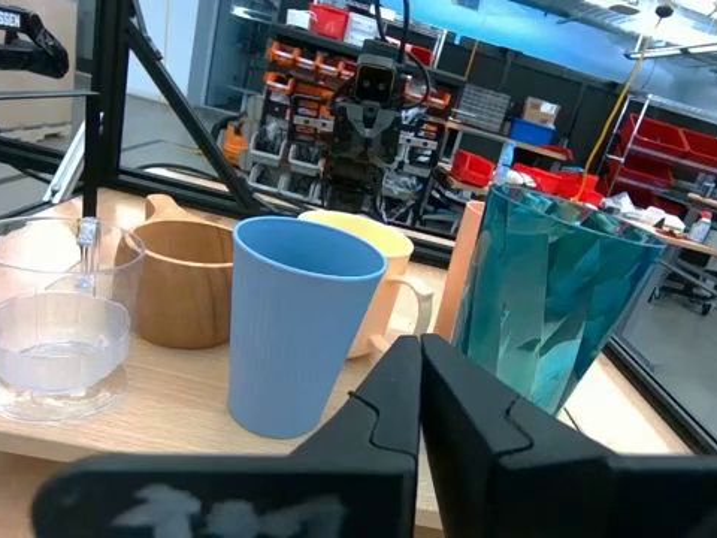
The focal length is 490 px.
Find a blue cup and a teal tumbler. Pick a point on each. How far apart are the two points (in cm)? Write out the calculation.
Blue cup: at (302, 328), depth ≈ 23.2 cm
Teal tumbler: at (562, 262), depth ≈ 21.7 cm
Gap across the image ≈ 12.3 cm
Depth gap = 23.2 − 21.7 = 1.5 cm
Straight-line distance = √(gap across the image² + depth gap²) = √(12.3² + 1.5²) = 12.4 cm
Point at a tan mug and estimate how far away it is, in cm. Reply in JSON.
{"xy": [182, 305], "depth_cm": 30.3}
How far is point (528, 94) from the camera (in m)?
3.998
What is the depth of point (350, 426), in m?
0.065
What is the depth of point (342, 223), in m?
0.388
